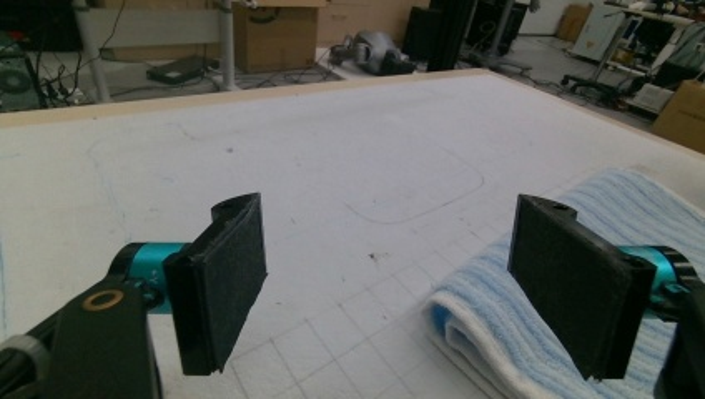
depth at the spot at pixel (90, 77) ... 1.76m
less depth (the spot at pixel (669, 100) vs the spot at pixel (115, 140)) ... The spot at pixel (115, 140)
camera-to-spot at pixel (270, 35) distance ... 2.24m
Euclidean distance the spot at pixel (384, 343) to the spot at pixel (90, 77) ... 2.15m
Euclidean distance the spot at pixel (295, 34) to the spot at pixel (65, 206) ... 2.37m
the spot at pixel (295, 34) z-depth ... 2.33m
range to the spot at pixel (65, 206) ... 0.22m
